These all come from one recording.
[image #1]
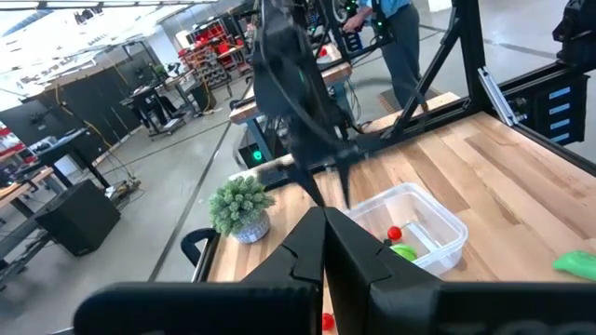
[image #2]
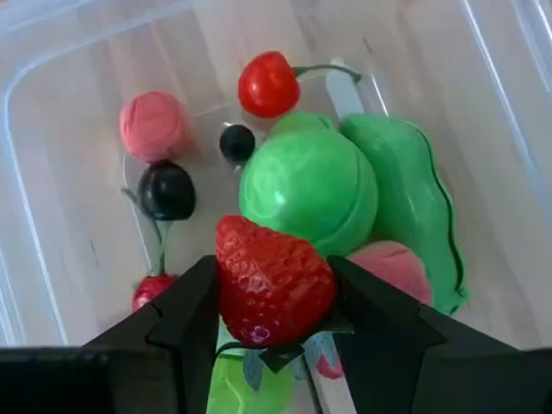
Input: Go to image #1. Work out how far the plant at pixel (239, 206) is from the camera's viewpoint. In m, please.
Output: The scene depth at the plant at pixel (239, 206) is 0.62 meters.
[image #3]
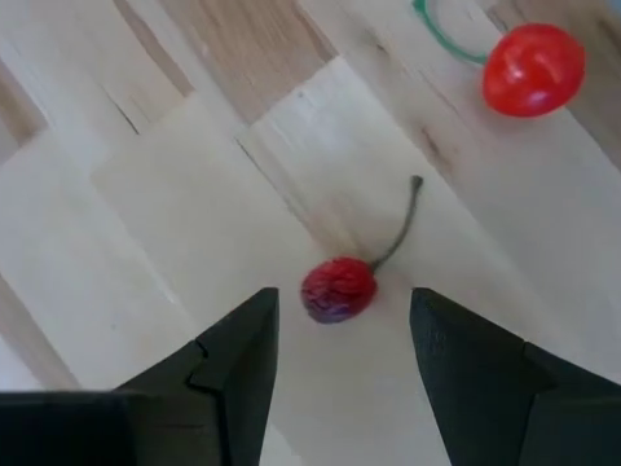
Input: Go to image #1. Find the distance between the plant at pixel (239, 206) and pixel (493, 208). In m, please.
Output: Taking depth into account, the plant at pixel (239, 206) and pixel (493, 208) are 0.46 meters apart.
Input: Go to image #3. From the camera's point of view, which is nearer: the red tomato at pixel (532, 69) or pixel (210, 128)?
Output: The red tomato at pixel (532, 69) and pixel (210, 128) differ in depth, and the closer of them is the red tomato at pixel (532, 69).
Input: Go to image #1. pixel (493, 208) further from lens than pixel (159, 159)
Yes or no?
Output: No.
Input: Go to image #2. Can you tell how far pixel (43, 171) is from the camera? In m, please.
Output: The camera sees pixel (43, 171) at a depth of 0.16 meters.
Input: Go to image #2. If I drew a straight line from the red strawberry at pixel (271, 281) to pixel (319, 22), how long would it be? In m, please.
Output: The estimated distance from pixel (319, 22) to the red strawberry at pixel (271, 281) is 0.13 meters.
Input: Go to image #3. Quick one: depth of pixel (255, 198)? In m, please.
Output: Measured from the camera, pixel (255, 198) is 0.14 meters away.
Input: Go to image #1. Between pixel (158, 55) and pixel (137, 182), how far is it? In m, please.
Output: The straight-line distance between pixel (137, 182) and pixel (158, 55) is 2.41 meters.
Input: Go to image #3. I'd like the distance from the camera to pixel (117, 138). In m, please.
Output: Looking through the camera, pixel (117, 138) is about 0.14 meters away.
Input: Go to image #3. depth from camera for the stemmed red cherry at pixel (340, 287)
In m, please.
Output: Looking through the camera, the stemmed red cherry at pixel (340, 287) is about 0.12 meters away.
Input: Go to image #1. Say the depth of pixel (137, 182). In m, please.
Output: From where the picture was taken, pixel (137, 182) is about 3.52 meters away.
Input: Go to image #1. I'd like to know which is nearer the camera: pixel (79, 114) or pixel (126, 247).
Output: Looking at pixel (79, 114) and pixel (126, 247), the camera sits closer to pixel (126, 247).
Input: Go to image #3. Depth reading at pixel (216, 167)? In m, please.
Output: Pixel (216, 167) sits 0.14 meters from the camera.
